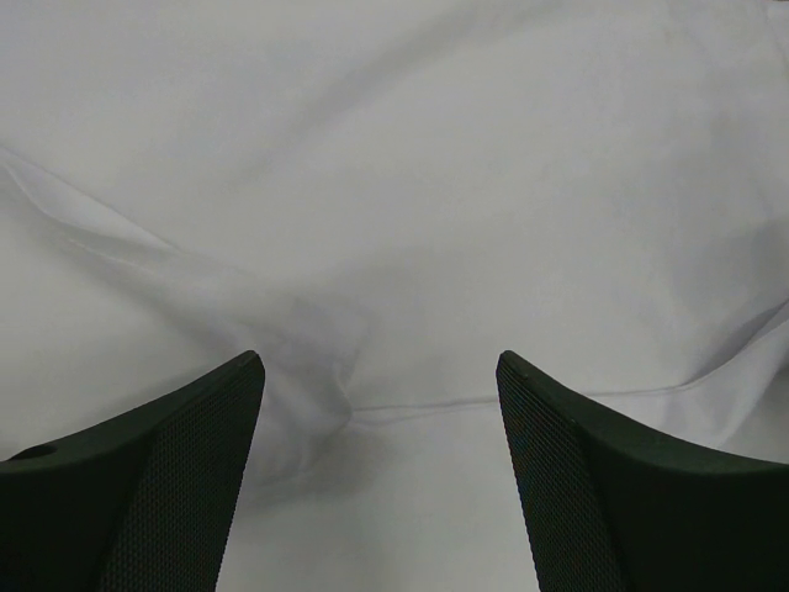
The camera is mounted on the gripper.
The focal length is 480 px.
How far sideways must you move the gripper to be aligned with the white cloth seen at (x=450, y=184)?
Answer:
Around 3.0 cm to the right.
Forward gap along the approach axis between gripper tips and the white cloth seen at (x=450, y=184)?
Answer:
9.8 cm in the pointing direction.
